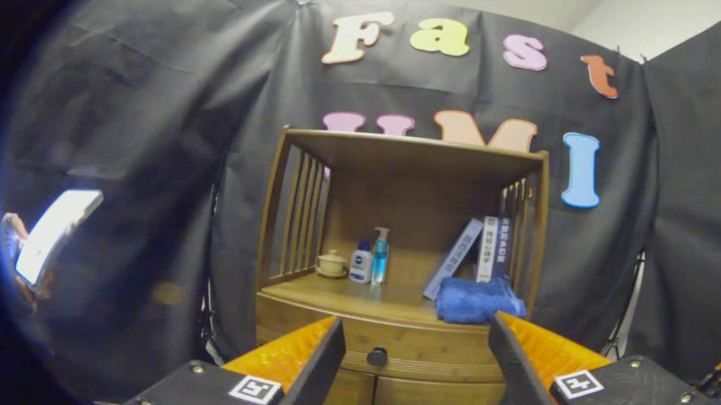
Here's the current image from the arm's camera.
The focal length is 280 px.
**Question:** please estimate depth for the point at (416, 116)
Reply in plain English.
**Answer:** 91.3 cm, roughly.

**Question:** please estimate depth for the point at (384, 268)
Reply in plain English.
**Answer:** 79.9 cm, roughly.

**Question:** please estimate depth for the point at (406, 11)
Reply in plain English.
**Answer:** 98.7 cm, roughly.

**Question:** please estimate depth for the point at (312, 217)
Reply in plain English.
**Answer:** 82.8 cm, roughly.

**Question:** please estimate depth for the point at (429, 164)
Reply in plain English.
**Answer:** 67.8 cm, roughly.

